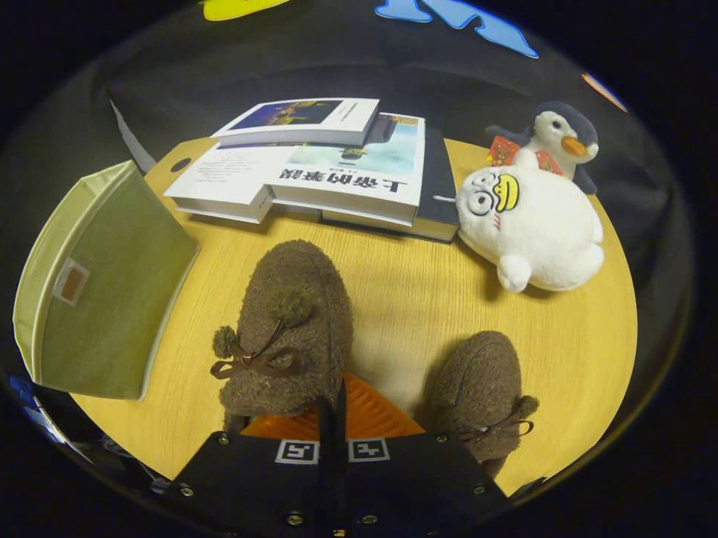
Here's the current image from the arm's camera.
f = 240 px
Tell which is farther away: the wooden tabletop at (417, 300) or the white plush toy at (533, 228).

The wooden tabletop

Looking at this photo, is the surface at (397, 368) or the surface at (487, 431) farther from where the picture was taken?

The surface at (397, 368)

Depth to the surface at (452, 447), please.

5.5 cm

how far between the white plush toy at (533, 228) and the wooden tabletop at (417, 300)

14.5 cm

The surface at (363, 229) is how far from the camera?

29.4 cm

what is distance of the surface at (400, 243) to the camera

28.2 cm

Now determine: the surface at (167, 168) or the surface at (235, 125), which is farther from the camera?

The surface at (167, 168)

